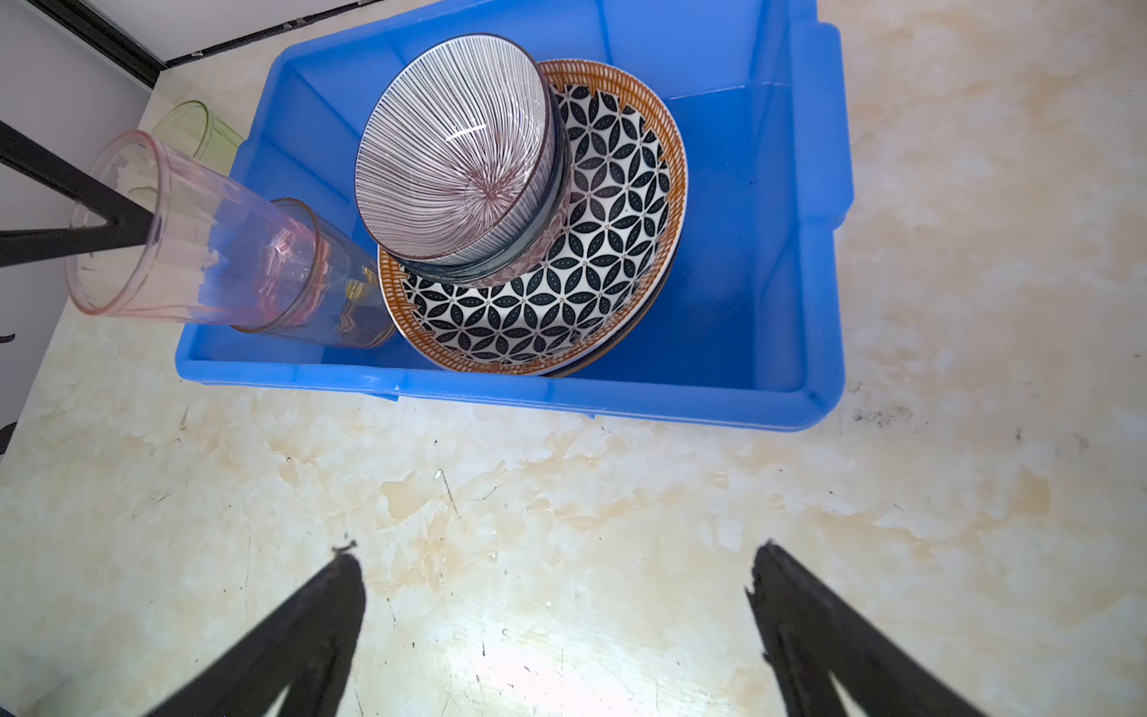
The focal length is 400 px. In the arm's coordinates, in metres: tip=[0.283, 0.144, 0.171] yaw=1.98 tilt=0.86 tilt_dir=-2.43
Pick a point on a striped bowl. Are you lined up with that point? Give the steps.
Striped bowl: at (453, 156)
Where the gripper would land if lowered vertically: (640, 523)
Offset right in the image ≈ -0.085 m
Offset up in the image ≈ 0.197 m
Image right, in the arm's axes = (cos(yaw), sin(yaw)) = (cos(1.98), sin(1.98)) = (-0.398, 0.917)
Image up, in the arm's axes = (-sin(yaw), cos(yaw)) = (-0.917, -0.398)
Move = offset right · image right + offset up · image up = -0.085 · (-0.398, 0.917) + 0.197 · (-0.917, -0.398) = (-0.147, -0.156) m
Target = tip + move = (0.283, 0.144) + (-0.147, -0.156) = (0.136, -0.012) m
Distance to move = √((-0.147)² + (-0.156)²) = 0.214 m
Lined up (within 0.02 m)? 0.214 ≥ 0.02, so no
